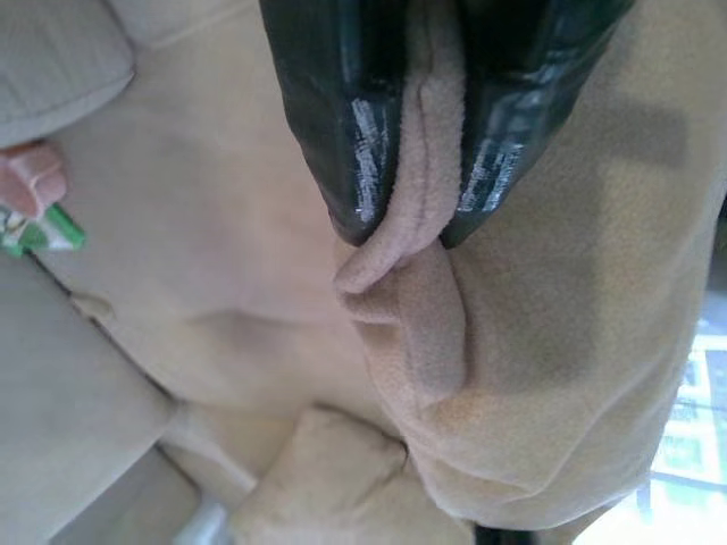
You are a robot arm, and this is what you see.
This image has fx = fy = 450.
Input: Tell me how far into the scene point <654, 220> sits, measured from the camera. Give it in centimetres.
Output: Roughly 10.8 centimetres.
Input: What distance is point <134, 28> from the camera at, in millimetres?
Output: Roughly 316 millimetres.
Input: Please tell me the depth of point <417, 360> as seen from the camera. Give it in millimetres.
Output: Roughly 102 millimetres.
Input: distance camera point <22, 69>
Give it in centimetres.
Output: Roughly 26.9 centimetres.
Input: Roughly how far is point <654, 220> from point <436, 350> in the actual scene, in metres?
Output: Roughly 0.060 metres.
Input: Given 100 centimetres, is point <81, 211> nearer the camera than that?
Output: Yes.
